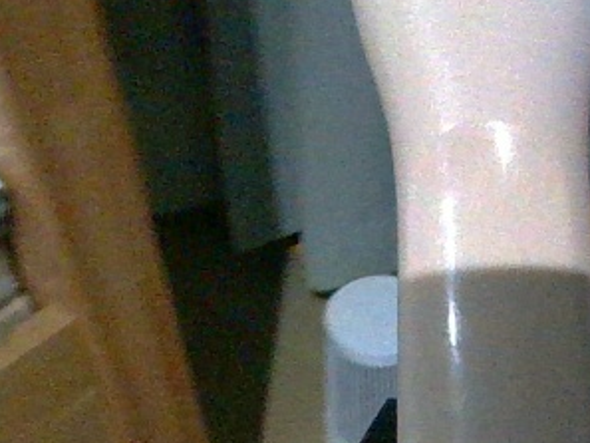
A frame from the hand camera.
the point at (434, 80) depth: 9 centimeters
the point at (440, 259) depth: 8 centimeters
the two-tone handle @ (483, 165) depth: 9 centimeters
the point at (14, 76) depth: 38 centimeters
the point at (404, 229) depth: 9 centimeters
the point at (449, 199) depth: 9 centimeters
